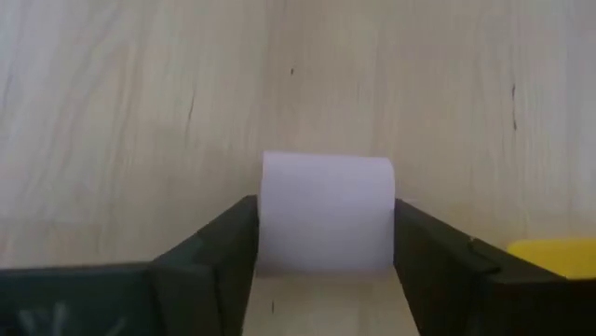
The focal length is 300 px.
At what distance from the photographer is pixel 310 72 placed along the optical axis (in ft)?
0.412

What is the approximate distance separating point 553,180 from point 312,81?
11.8 cm

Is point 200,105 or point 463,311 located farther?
point 200,105

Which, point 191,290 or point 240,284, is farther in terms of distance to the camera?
point 240,284

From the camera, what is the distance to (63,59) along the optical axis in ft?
0.374

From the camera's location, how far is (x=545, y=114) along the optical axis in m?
0.138

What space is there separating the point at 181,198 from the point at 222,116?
0.036 meters

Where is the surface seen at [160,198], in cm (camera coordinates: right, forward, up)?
(-5.1, 11.3, -1.2)

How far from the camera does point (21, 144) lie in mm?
109

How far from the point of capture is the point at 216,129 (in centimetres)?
11.8

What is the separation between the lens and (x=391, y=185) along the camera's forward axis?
0.329 feet

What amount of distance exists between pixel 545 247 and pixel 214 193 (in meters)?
0.129

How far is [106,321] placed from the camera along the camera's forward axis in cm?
3.6

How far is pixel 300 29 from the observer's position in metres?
0.127

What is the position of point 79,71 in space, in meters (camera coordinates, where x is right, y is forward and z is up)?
(-0.083, 0.114, 0.036)

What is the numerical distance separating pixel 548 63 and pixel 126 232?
197 millimetres
